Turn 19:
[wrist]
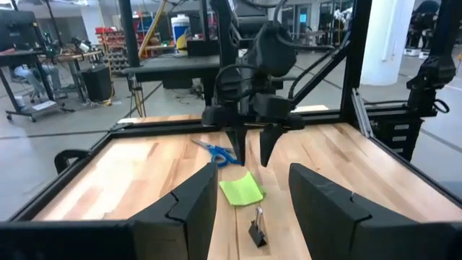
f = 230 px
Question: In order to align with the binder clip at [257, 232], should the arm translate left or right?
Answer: right

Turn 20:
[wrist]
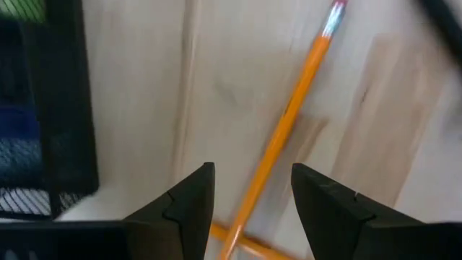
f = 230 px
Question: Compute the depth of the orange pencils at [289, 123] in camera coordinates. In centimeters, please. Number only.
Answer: 14

